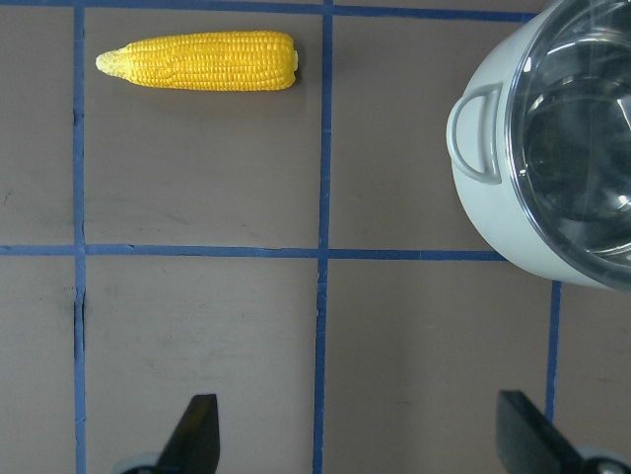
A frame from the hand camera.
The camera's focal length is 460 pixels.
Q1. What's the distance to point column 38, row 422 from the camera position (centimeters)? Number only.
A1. 45

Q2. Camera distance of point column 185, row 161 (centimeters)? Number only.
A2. 45

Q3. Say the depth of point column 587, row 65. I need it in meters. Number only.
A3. 0.39

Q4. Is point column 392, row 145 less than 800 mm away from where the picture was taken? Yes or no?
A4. Yes

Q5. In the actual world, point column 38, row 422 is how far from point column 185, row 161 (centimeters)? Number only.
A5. 30

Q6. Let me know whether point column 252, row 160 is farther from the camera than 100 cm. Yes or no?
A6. No

